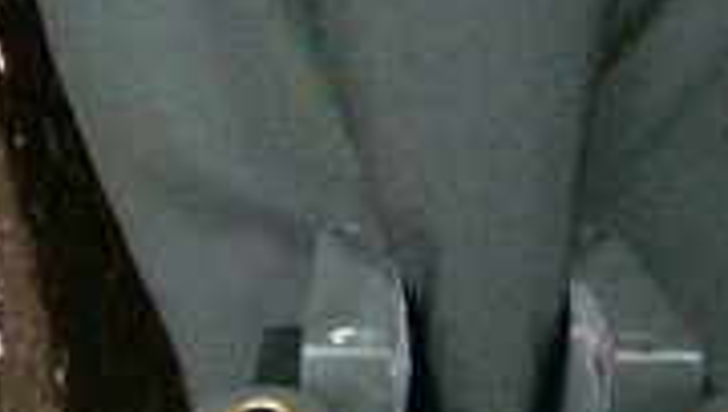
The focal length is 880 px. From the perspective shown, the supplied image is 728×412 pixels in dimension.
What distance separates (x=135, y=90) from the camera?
0.12 meters

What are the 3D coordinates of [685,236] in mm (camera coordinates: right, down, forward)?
(41, 4, 110)

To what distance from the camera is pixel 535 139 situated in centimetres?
8.3

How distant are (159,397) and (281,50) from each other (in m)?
0.18

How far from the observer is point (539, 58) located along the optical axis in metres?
0.08

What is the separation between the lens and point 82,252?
260 millimetres

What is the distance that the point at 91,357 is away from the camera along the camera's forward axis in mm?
255

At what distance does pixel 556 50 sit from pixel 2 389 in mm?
164

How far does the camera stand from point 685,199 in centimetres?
11.1

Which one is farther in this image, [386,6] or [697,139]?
[697,139]

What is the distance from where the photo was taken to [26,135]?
10.09 inches

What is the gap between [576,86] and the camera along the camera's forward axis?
84 millimetres

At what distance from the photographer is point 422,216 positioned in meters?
0.08

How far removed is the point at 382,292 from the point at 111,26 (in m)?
0.07

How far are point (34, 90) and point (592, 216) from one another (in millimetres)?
205

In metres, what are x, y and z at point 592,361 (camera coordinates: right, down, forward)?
(0.020, 0.014, 0.077)

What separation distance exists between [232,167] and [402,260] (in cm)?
3.1

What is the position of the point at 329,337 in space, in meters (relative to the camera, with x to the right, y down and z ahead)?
(-0.003, 0.011, 0.076)
